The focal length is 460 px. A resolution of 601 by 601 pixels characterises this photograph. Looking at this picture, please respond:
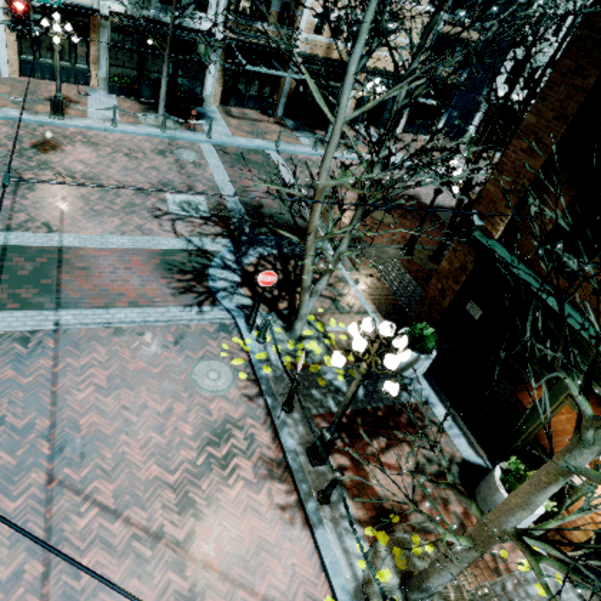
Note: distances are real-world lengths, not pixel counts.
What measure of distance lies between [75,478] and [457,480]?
7.45 metres

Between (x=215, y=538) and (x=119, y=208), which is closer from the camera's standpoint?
(x=215, y=538)

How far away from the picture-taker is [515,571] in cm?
875

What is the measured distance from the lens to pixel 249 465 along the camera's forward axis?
8.85 meters

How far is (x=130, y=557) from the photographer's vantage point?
710 centimetres

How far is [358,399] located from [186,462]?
13.7ft

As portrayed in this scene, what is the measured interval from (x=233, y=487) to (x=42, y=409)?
3.87 metres

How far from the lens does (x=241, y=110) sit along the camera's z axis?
24.1m

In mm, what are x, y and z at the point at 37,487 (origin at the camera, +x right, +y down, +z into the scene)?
(-4335, 3061, 7419)

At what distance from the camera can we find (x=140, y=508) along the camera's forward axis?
7.68 m

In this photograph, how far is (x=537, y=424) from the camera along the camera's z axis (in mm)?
9407

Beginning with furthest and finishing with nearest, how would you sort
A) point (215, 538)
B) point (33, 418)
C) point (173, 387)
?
point (173, 387) → point (33, 418) → point (215, 538)

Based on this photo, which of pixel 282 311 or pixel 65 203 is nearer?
pixel 282 311

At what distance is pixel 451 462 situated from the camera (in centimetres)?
1022

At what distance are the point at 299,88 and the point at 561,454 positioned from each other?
24032 millimetres

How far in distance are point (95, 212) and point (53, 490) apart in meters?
8.75

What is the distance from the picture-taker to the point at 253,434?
9.41 meters

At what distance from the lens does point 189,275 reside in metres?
12.6

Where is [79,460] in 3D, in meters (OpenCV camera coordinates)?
(-3.90, 2.79, 7.95)

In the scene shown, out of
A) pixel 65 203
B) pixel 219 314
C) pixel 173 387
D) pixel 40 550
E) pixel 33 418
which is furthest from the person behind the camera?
pixel 65 203

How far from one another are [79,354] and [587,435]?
8.98 metres

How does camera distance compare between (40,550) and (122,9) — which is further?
(122,9)

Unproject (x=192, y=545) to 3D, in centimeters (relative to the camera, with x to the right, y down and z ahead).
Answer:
(-177, 396, 750)
